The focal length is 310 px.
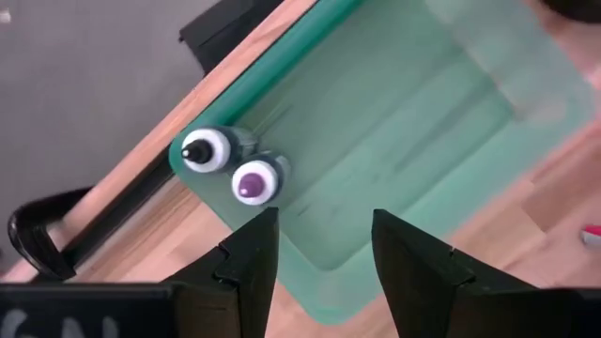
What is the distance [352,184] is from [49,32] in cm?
130.7

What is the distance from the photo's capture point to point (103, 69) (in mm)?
1045

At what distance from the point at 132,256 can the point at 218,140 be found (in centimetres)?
19.4

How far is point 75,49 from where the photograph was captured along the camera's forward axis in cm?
104.9

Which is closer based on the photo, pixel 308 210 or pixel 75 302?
pixel 75 302

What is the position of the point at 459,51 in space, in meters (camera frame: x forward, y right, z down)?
(0.267, 0.139, -0.107)

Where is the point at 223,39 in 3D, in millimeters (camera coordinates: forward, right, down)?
(557, -145, -243)

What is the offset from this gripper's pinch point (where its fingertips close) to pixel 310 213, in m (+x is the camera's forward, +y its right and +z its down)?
(0.181, -0.003, 0.021)

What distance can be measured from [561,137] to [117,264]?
440 millimetres

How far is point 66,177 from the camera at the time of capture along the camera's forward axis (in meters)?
1.091

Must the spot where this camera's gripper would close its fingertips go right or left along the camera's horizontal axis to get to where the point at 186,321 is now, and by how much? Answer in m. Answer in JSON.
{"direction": "left", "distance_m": 0.024}

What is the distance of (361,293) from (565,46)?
0.951 feet

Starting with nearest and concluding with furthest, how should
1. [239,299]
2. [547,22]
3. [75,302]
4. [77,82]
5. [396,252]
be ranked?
1. [75,302]
2. [239,299]
3. [396,252]
4. [547,22]
5. [77,82]

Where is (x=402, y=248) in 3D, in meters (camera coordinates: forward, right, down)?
(0.079, 0.026, 0.020)

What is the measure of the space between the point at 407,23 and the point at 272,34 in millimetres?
118

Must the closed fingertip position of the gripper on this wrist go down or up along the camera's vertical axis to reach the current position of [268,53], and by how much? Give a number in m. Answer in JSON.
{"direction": "up", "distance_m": 0.111}

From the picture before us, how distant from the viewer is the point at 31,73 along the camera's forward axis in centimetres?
106.8

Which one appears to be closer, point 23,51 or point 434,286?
point 434,286

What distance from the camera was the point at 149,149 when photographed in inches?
11.13

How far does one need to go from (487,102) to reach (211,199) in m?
0.252

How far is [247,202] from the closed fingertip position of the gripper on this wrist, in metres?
0.093

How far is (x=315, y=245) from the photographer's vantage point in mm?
294

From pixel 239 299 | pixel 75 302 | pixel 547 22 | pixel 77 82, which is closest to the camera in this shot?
pixel 75 302

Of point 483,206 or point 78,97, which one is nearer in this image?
point 483,206

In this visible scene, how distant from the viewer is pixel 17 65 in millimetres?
1070

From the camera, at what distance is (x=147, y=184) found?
280 mm

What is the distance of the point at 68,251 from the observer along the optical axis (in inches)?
11.28
